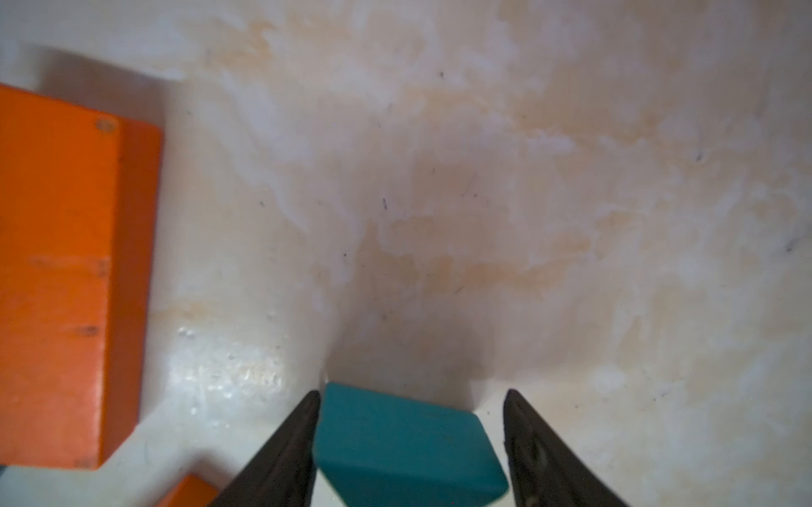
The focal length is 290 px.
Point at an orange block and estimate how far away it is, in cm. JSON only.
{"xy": [80, 159], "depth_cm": 6.6}
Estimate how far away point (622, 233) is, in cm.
10.9
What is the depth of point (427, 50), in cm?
8.5
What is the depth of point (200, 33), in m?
0.075
